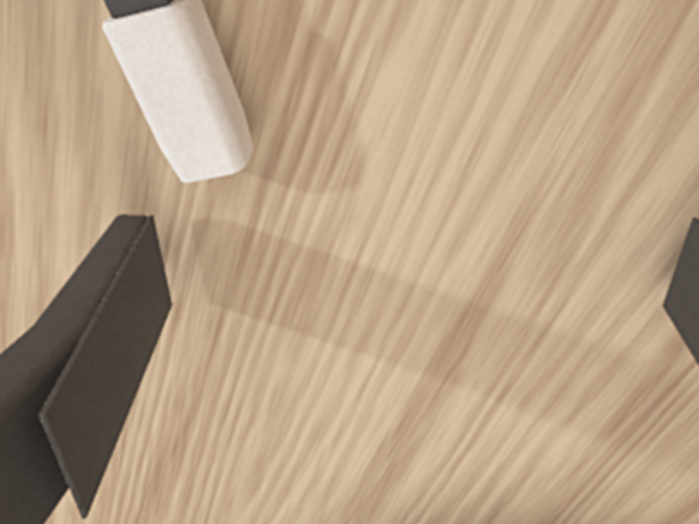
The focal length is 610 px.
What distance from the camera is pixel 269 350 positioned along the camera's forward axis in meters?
0.13

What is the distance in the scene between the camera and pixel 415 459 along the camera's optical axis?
0.489ft

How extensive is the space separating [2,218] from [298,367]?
0.204 feet

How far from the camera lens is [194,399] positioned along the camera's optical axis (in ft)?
0.46

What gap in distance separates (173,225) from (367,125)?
1.56 inches

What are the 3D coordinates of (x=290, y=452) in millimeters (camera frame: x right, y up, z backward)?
(-14, -44, -149)

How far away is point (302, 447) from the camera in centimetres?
14.8

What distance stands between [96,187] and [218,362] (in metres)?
0.04

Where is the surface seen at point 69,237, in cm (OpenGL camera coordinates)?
(-5.0, 0.5, -11.3)

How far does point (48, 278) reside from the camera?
119 mm

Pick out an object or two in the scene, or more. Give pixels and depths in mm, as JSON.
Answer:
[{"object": "plug", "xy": [165, 47], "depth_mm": 80}]

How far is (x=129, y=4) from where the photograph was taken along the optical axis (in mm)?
78

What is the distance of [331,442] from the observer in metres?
0.15

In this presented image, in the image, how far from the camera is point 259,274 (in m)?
0.12
